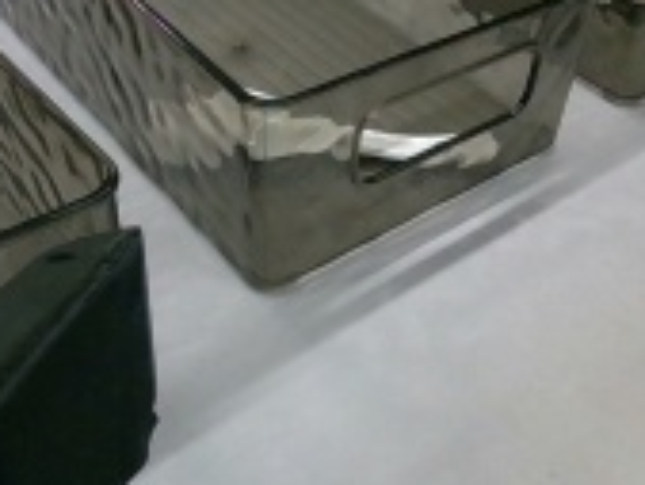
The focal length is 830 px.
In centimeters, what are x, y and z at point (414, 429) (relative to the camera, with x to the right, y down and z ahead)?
(2.7, 5.4, 24.2)

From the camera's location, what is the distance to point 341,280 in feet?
0.927

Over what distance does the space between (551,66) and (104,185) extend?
0.174m

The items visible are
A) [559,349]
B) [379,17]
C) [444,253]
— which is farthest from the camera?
[379,17]

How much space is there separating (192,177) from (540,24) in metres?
0.128

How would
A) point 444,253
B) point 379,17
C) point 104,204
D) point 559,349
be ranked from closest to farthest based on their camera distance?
point 104,204, point 559,349, point 444,253, point 379,17

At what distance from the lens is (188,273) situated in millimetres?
283

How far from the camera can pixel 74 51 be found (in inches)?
12.89

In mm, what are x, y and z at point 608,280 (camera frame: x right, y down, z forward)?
(102, 14, 287)

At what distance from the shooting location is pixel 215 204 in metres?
0.273

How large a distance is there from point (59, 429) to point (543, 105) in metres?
0.267

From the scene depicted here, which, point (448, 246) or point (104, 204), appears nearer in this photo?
point (104, 204)

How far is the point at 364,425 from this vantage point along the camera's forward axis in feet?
0.794

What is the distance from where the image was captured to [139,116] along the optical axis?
29.9 centimetres

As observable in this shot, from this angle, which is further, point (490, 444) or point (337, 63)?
point (337, 63)

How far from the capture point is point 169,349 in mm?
260

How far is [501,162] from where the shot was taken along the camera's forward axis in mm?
319

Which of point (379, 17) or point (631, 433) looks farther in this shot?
point (379, 17)

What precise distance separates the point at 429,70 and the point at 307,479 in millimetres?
125

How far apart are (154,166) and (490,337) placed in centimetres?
13.4

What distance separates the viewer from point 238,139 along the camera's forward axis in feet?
0.785

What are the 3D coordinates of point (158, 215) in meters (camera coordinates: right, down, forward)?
(-0.058, -0.010, 0.303)
